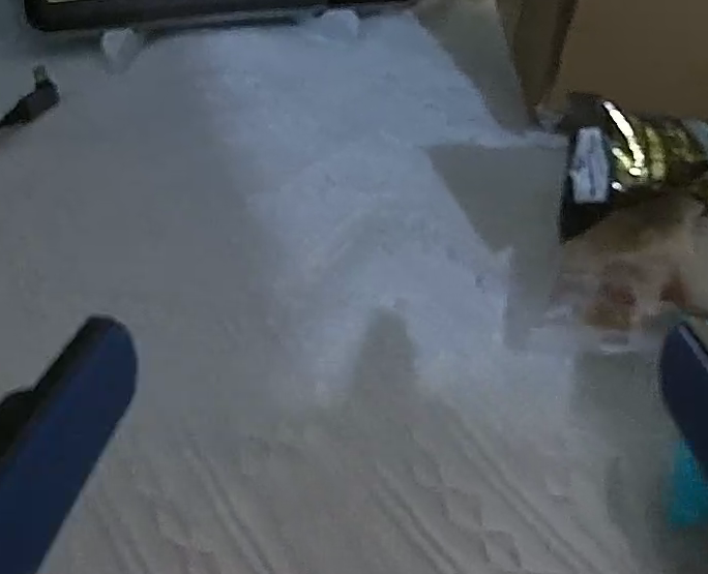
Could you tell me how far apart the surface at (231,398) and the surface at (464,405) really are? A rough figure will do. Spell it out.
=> three inches
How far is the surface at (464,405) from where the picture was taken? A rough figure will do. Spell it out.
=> eight inches
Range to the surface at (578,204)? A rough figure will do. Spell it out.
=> eight inches
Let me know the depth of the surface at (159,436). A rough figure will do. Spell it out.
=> seven inches
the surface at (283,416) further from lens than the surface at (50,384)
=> yes
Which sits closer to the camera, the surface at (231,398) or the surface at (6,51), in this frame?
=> the surface at (231,398)
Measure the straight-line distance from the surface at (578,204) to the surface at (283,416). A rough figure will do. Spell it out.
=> five inches
